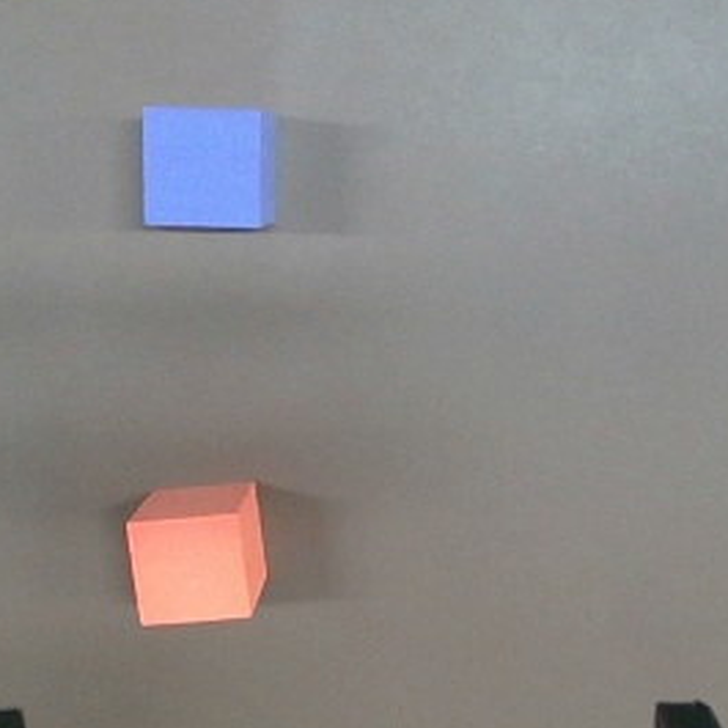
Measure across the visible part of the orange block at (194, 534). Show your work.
Real span ≈ 7.7 cm
Edge pixels: (189, 486), (204, 620)
Span in the image = √((204 − 189)² + (620 − 486)²) = 135 px
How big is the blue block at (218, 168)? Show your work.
Real span ≈ 6.7 cm
Edge pixels: (144, 168), (276, 168)
Span in the image = 276 − 144 = 132 px
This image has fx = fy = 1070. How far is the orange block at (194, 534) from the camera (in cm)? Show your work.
Distance from the camera = focal length × real span / span in the image = 1070 × 7.7 / 135 = 61.0 cm
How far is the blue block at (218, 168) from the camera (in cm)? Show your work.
Distance from the camera = focal length × real span / span in the image = 1070 × 6.7 / 132 = 54.3 cm
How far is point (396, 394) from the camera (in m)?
0.62
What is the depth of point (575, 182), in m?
0.60
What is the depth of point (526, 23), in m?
0.58
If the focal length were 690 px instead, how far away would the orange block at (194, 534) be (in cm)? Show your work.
Distance from the camera = focal length × real span / span in the image = 690 × 7.7 / 135 = 39.4 cm
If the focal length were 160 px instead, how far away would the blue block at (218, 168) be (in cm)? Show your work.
Distance from the camera = focal length × real span / span in the image = 160 × 6.7 / 132 = 8.1 cm
